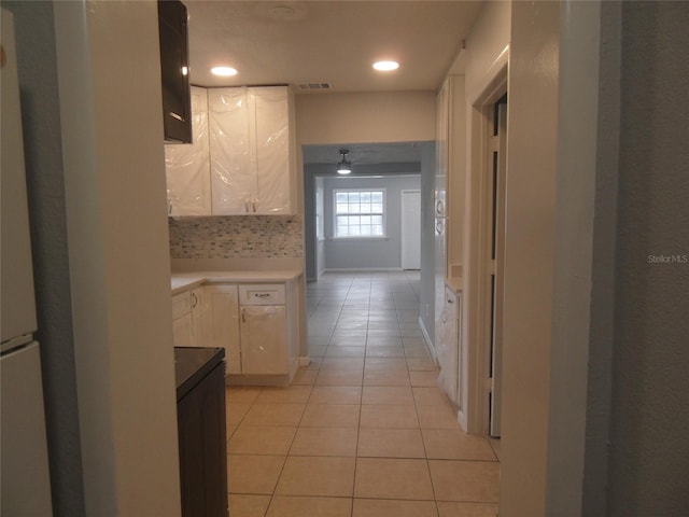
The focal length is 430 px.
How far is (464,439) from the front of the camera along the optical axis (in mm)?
2578

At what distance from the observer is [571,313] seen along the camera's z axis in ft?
2.27

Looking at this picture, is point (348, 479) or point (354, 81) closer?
point (348, 479)

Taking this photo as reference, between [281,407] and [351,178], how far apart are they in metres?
7.74

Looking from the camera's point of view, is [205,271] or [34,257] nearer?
[34,257]

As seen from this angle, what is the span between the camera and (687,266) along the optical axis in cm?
70

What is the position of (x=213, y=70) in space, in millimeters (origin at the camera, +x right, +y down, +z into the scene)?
(-942, -1353, 3088)

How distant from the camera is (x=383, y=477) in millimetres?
2215

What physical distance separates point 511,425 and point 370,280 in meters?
8.13

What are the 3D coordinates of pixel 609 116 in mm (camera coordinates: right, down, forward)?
(414, -221, 668)

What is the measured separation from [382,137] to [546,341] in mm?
3217

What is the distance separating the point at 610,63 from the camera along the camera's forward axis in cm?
67

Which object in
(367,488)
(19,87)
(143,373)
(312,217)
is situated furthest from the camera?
(312,217)

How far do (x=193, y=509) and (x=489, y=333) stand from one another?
185cm

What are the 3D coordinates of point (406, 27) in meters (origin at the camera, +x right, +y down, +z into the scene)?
(0.35, -1.31, 2.43)

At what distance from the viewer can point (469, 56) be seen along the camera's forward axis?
2523 millimetres

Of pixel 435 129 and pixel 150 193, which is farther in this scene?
pixel 435 129

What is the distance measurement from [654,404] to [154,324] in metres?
0.91

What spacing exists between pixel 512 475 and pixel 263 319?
2599 millimetres

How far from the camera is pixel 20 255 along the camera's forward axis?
0.61 meters

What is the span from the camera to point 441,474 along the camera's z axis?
2.24 m

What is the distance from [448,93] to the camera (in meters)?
3.07

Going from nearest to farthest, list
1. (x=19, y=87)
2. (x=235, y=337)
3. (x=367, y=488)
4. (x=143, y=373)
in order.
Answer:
(x=19, y=87) < (x=143, y=373) < (x=367, y=488) < (x=235, y=337)
